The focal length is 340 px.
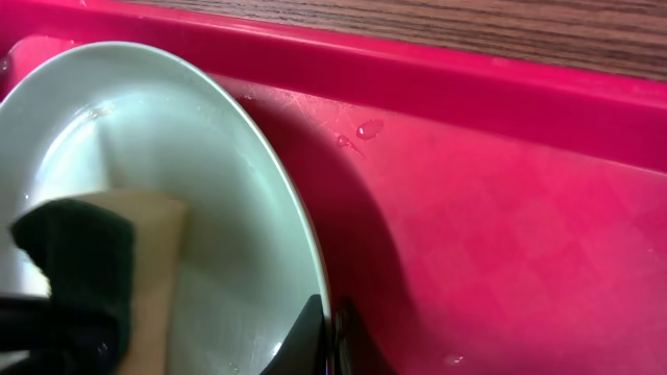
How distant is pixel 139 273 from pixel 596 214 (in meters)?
0.132

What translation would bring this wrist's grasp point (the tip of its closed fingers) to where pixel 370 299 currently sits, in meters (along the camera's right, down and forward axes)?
(0.013, 0.000, 0.009)

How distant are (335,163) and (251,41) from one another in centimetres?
4.6

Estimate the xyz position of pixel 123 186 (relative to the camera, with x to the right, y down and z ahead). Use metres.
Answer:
(-0.084, 0.000, 0.137)

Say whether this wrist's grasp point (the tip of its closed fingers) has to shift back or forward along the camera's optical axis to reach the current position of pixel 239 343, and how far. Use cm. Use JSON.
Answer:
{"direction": "forward", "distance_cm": 2.3}

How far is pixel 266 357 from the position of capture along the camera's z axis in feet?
0.371

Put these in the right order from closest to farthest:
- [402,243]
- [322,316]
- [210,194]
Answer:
[322,316], [402,243], [210,194]

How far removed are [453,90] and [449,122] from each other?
11mm

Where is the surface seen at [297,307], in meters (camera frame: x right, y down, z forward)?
(-0.010, 0.038, 0.107)

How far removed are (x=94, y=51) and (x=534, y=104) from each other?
14.2cm

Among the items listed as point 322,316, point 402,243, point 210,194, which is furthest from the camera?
point 210,194

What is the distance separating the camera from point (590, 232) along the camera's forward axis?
84 mm

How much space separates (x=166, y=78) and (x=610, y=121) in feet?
0.431

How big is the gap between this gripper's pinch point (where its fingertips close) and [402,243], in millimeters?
29

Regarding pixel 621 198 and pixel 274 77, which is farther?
pixel 274 77

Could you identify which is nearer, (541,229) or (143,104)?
(541,229)

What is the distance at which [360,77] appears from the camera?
9.8 centimetres

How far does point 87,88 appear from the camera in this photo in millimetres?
133

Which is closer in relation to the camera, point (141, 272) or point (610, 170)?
point (610, 170)

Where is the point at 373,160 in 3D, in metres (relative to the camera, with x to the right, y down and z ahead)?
(0.013, -0.008, 0.104)

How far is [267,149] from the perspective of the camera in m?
0.102

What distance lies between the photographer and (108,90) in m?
0.132

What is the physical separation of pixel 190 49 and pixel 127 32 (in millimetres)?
31

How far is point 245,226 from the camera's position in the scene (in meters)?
0.116

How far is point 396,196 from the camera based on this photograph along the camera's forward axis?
10.1 cm

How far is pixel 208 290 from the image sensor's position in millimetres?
122

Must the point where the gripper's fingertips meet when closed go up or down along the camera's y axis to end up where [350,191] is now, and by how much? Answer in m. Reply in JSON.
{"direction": "up", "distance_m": 0.033}
